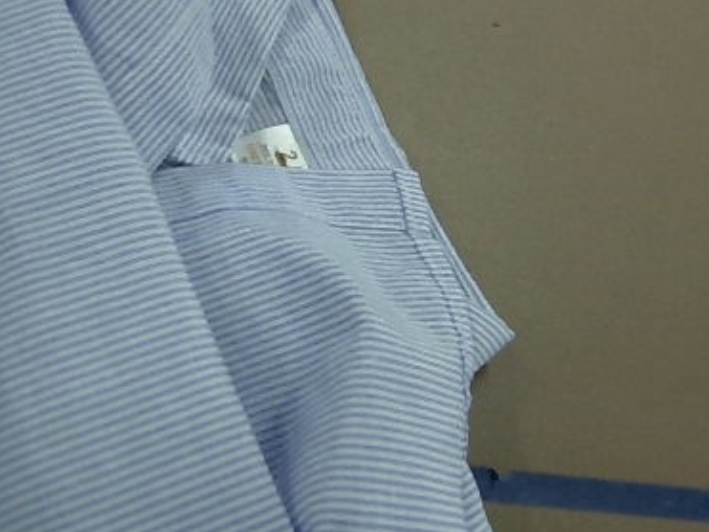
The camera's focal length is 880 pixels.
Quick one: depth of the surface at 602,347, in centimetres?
approx. 30.5 centimetres

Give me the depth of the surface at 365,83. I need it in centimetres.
approx. 32.8 centimetres

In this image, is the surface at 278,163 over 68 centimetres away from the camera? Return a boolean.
false

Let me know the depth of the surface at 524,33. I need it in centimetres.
approx. 36.5 centimetres

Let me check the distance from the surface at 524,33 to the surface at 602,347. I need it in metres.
approx. 0.136 metres

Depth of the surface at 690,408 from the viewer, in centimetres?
approx. 30.3 centimetres

